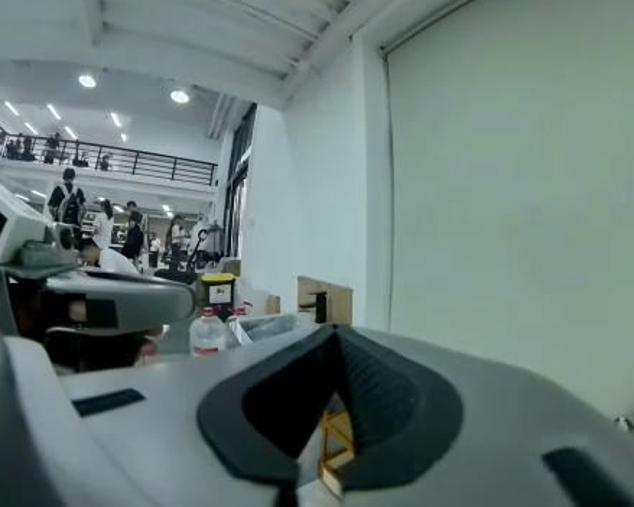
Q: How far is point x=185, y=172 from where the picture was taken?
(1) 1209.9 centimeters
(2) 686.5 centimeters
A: 2
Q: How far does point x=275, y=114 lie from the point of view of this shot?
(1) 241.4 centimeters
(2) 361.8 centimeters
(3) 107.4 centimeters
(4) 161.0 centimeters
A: 1
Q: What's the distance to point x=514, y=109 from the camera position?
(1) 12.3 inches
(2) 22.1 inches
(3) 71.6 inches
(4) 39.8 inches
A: 2
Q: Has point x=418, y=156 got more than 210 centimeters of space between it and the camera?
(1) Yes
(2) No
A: 2
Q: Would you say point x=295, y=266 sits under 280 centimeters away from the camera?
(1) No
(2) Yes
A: 2
